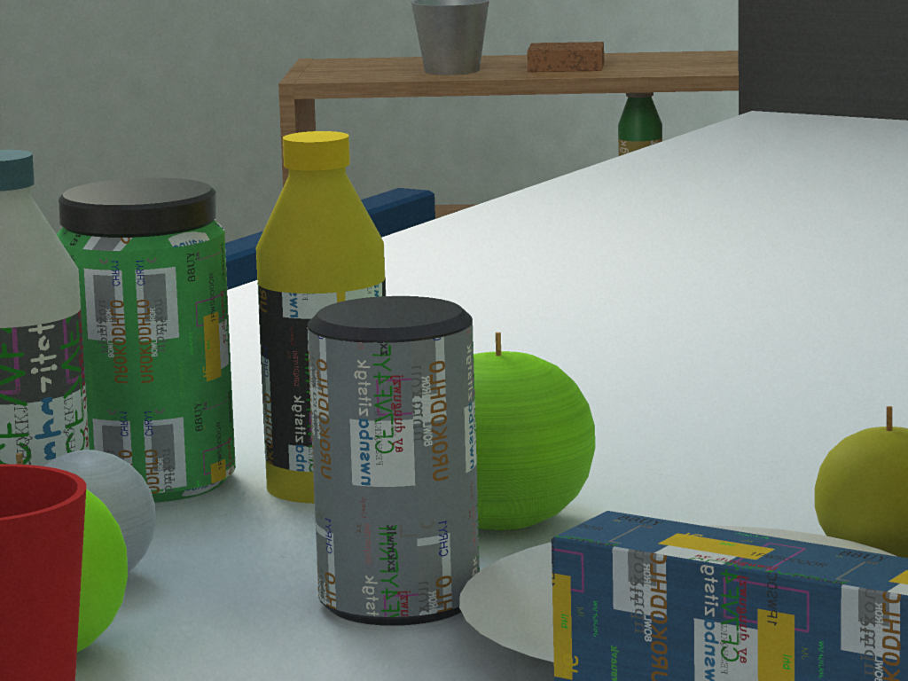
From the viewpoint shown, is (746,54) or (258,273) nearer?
(258,273)

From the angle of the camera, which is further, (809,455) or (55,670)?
(809,455)

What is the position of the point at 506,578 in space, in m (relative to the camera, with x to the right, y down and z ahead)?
(0.021, 0.096, 1.189)

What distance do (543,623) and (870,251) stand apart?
30.04 inches

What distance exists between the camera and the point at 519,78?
310.3 centimetres

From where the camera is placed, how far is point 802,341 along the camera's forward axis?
5.360 feet

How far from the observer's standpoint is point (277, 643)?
1.165 metres

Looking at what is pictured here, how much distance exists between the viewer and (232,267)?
2.689m

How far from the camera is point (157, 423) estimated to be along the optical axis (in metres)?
1.348

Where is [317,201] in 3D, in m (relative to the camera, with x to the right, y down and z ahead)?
(-0.061, -0.062, 1.332)

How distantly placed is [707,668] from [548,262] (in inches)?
35.01

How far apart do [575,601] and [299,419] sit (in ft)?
1.179

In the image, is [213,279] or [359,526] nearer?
[359,526]

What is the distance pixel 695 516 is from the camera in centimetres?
131.7

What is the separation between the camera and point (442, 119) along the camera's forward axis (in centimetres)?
574.4

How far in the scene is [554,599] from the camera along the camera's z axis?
101.3 centimetres

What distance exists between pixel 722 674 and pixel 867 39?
1441 millimetres

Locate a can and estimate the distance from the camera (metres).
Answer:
[394, 457], 1.162 metres
